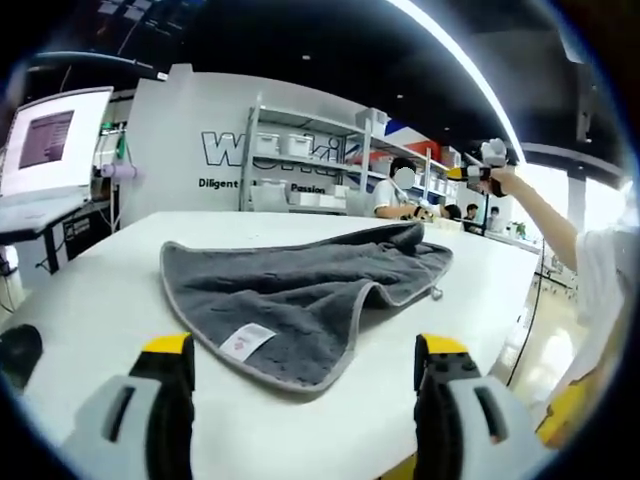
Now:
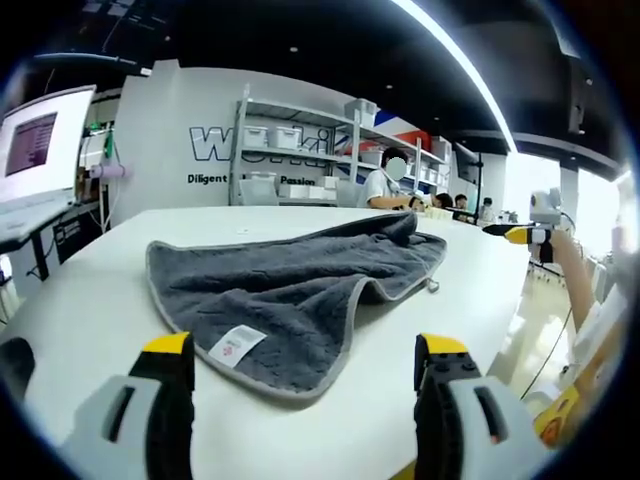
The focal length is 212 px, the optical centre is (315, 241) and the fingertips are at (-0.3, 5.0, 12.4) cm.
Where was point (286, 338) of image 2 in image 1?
[294, 336]
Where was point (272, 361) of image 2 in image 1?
[280, 357]
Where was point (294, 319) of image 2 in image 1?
[302, 319]
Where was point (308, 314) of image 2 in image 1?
[315, 315]
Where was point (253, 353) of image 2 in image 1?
[262, 349]
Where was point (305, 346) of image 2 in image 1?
[312, 344]
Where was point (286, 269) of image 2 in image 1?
[296, 273]
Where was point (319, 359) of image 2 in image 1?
[324, 357]
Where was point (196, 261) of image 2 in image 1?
[208, 262]
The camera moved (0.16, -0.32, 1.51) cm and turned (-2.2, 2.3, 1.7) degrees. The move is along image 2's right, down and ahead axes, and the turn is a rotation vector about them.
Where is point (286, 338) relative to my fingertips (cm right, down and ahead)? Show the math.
In image 1: (294, 336)
Lens distortion: small
Without the rotation = (294, 336) rotated by (2.2, -2.3, -1.7) degrees = (288, 327)
Parallax in y = 327 − 338 = -11 px
Pixels from centre = 327 − 241 = 86 px
Depth = (focal length × move down − pixels from centre × move ahead) / parallax = (212 × (-0.32) − 86 × 1.51) / (-11) = (-67.84 − 129.86) / (-11) = -197.7 / (-11) = 18.0 cm
Right of the camera ≈ -2.7 cm
Down from the camera ≈ 8.9 cm
From the fingertips = (right, down, depth) − fingertips = (-2.7, 8.9, 18.0) − (-0.3, 5.0, 12.4) = (-2.4, 3.9, 5.6) cm
Between the fingers? no
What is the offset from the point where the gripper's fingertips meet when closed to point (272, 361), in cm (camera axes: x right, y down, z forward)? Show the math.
In image 1: (280, 357)
Lens distortion: too large to triangulate
Estimated depth ≈ 15.8 cm
Right of the camera ≈ -3.7 cm
Down from the camera ≈ 10.2 cm
From the fingertips = (right, down, depth) − fingertips = (-3.7, 10.2, 15.8) − (-0.3, 5.0, 12.4) = (-3.4, 5.2, 3.4) cm
Between the fingers? no
